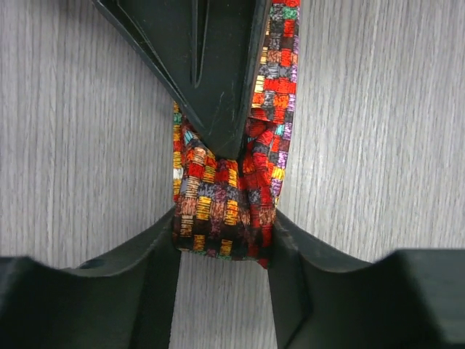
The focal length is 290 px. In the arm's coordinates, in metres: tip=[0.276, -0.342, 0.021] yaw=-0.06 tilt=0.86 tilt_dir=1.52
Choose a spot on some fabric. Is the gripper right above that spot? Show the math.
Fabric: at (227, 198)
Going straight down, the gripper lands at: (226, 211)
Offset right in the image ≈ 0.001 m
Offset up in the image ≈ 0.009 m
Image right, in the arm's axes = (cos(yaw), sin(yaw)) = (cos(-0.06), sin(-0.06)) = (0.998, -0.060)
Image up, in the arm's axes = (-sin(yaw), cos(yaw)) = (0.060, 0.998)
Move = offset right · image right + offset up · image up = 0.001 · (0.998, -0.060) + 0.009 · (0.060, 0.998) = (0.002, 0.009) m
New position = tip + move = (0.276, -0.342) + (0.002, 0.009) = (0.278, -0.333) m
Length of the move = √(0.002² + 0.009²) = 0.009 m
Lined up (within 0.02 m)? 0.009 < 0.02, so yes
